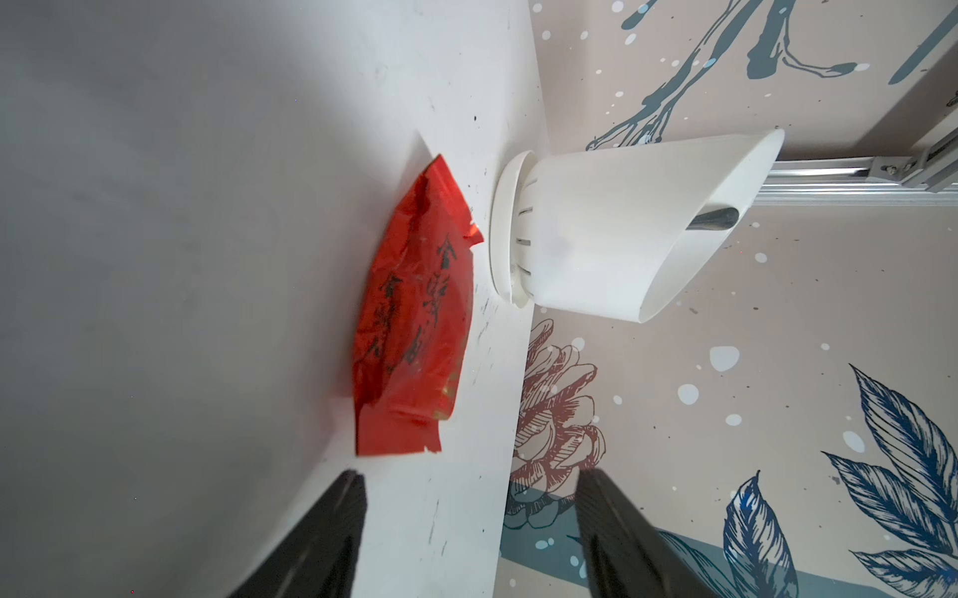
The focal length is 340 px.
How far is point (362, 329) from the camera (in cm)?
11.0
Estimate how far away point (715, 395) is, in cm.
41.5
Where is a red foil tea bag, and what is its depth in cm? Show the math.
Pixel: (417, 304)
Endpoints: (388, 453), (446, 164)
Size in the image = sqrt((446 - 388)**2 + (453 - 164)**2) = 295 px
Physical size ~ 10.2 cm
Depth = focal length * physical size / size in the image = 340 * 10.2 / 295 = 11.8 cm
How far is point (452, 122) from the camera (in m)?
0.170
